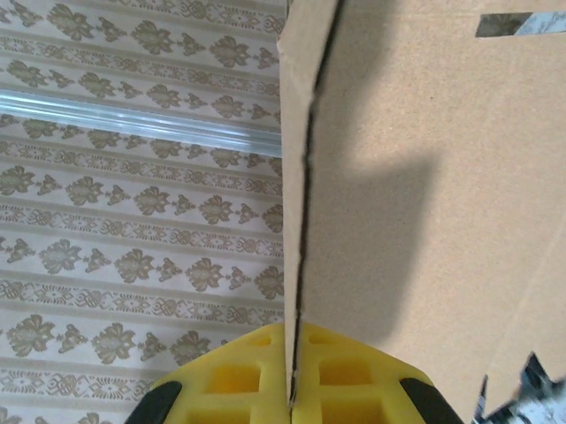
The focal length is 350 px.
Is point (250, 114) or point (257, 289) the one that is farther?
point (250, 114)

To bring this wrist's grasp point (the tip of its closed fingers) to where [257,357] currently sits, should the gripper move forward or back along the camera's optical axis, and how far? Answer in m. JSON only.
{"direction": "back", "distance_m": 0.021}

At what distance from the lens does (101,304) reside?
2.049 ft

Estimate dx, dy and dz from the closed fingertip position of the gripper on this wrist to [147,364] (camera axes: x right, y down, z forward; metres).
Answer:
(-0.242, 0.230, 0.503)

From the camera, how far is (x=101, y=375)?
579mm

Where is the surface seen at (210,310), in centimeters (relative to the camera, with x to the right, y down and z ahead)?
(-14.3, 18.7, 65.1)

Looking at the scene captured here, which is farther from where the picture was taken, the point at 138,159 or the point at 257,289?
the point at 138,159

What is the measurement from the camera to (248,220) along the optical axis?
2.426 ft

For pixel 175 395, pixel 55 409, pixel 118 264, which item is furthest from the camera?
pixel 118 264

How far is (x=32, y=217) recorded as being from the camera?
2.185 feet

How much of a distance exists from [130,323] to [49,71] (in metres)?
0.520

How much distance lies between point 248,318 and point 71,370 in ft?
1.011

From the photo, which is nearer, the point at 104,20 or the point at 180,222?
the point at 104,20

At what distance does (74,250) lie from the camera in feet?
2.150

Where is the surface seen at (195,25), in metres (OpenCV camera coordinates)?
(-0.150, -0.309, 0.566)

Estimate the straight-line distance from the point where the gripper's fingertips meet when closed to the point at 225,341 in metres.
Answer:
0.586

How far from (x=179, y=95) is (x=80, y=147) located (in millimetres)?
249

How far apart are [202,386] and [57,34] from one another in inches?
29.37

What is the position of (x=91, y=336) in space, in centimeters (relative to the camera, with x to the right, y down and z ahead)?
(-34.1, 21.9, 60.1)

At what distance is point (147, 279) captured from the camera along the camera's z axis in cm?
65.6

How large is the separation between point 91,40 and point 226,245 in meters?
0.447

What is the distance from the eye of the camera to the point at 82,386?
568 mm

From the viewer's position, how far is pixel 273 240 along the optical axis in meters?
0.729

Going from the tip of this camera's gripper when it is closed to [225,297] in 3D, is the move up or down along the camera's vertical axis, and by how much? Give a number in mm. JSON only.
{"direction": "down", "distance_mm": 129}

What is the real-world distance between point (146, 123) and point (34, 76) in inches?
8.95

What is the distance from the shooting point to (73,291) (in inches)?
24.62

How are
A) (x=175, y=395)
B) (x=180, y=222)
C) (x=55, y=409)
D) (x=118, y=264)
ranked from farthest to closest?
1. (x=180, y=222)
2. (x=118, y=264)
3. (x=55, y=409)
4. (x=175, y=395)
